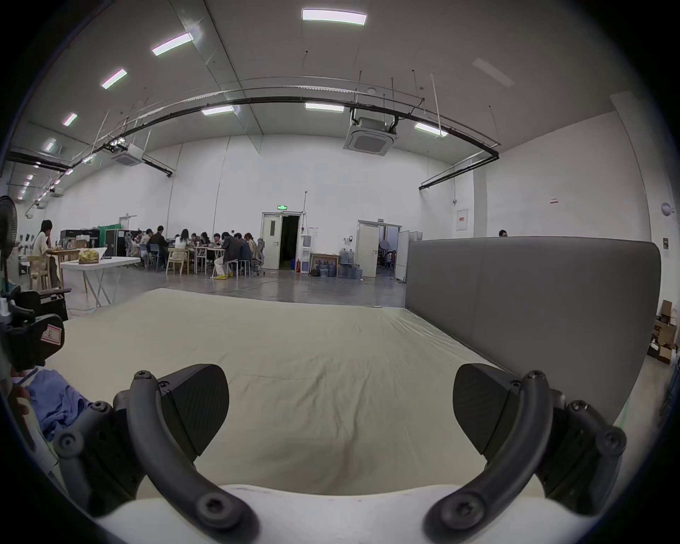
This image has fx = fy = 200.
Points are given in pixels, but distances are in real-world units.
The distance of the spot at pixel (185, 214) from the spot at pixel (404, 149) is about 9.4m.
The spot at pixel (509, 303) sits 0.6m from the camera.
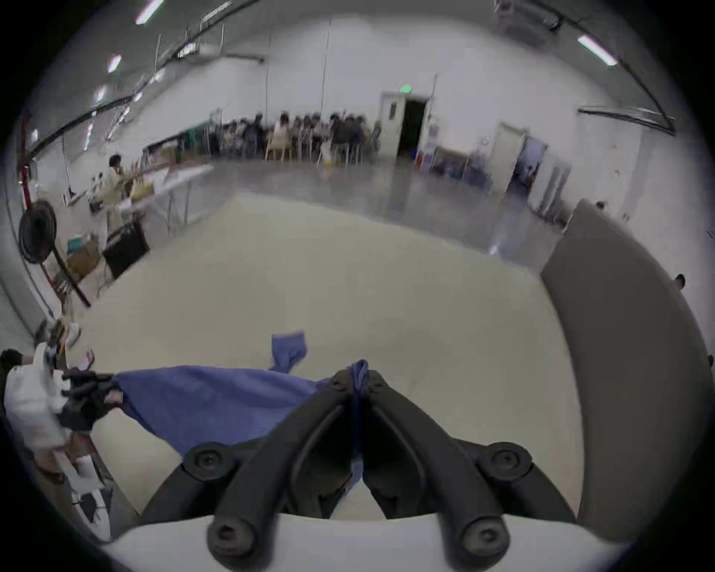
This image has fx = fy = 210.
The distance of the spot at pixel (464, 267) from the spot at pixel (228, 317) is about 0.9m.
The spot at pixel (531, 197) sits 4.6m from the camera.
